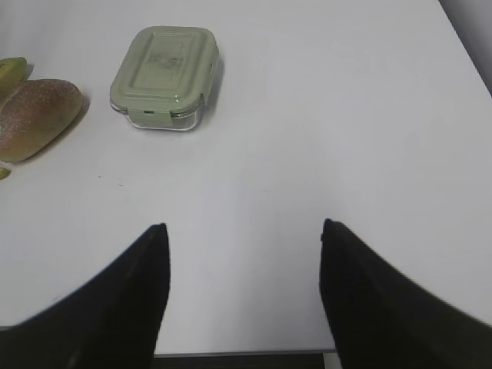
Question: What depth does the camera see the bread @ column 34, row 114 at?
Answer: It's about 40.0 centimetres away.

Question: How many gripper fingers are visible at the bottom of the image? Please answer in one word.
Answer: Two

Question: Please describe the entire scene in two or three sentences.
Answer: A plain white surface fills most of the view and is largely empty. Towards the upper left are a container with a green lid and a brown, loaf-shaped object, with something greenish partly visible at the edge of the frame. Two dark gripper fingers extend into the view from the bottom.

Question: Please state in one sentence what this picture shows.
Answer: The picture shows a white tabletop with a lidded green container and a brown, rounded item near its far left side, with two dark gripper fingers in the foreground.

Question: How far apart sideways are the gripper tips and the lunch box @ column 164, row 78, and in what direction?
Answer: 8.2 centimetres to the left, approximately.

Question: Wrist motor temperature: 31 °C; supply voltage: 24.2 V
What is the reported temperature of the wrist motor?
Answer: The wrist motor temperature is 31 °C.

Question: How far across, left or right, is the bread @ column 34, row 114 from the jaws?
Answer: Probably 21.4 centimetres to the left.

